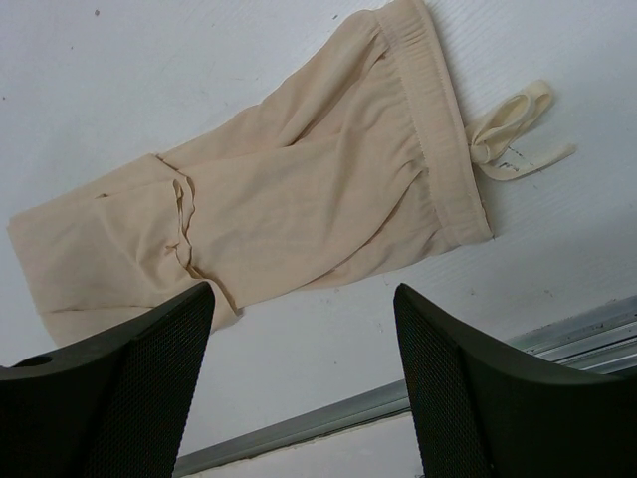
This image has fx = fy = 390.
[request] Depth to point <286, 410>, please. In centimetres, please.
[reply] 45.1cm
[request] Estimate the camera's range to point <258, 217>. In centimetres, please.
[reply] 37.9cm
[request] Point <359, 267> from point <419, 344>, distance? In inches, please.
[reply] 9.6in
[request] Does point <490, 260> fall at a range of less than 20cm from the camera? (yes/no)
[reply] no
